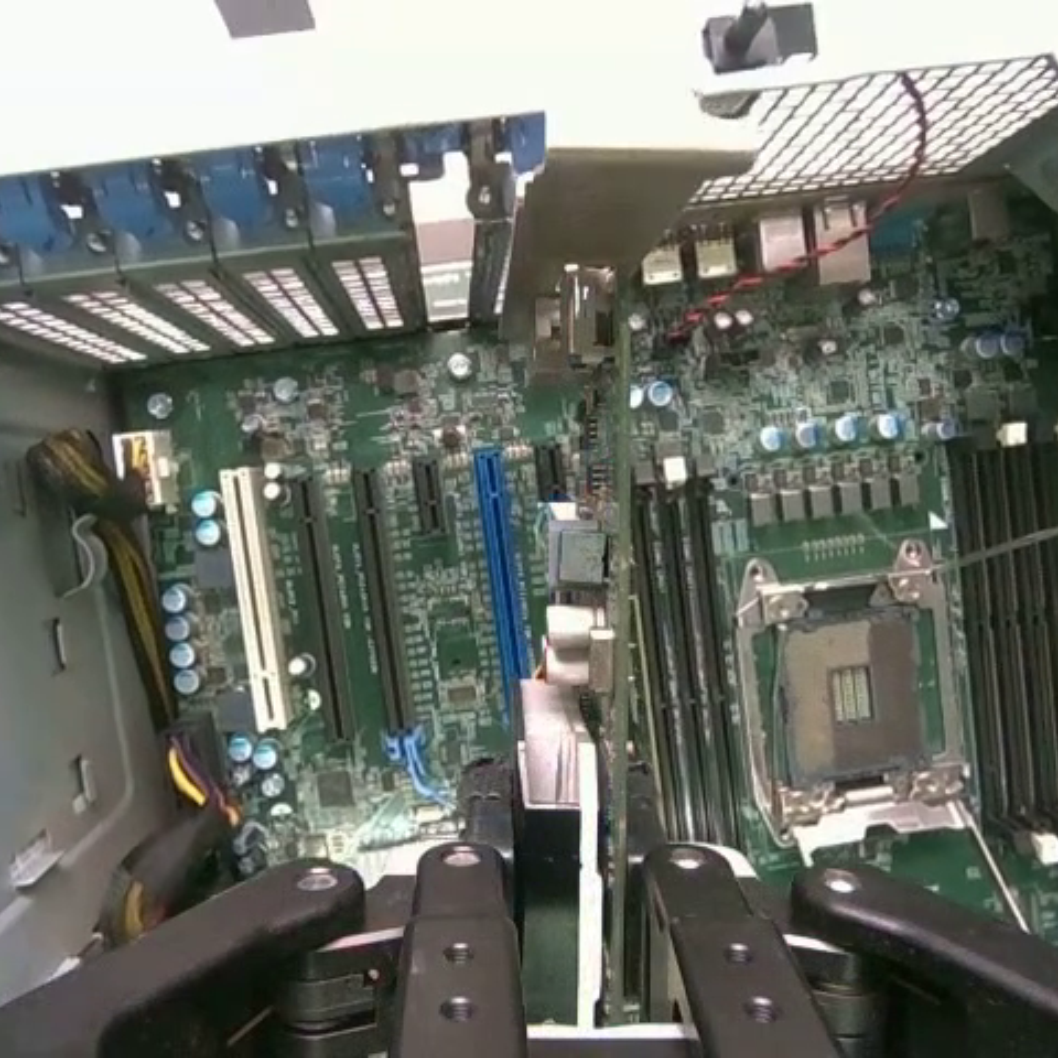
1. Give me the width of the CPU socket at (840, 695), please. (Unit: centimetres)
8 cm
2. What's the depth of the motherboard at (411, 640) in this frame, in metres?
0.30 m
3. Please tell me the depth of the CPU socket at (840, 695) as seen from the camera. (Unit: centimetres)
31 cm
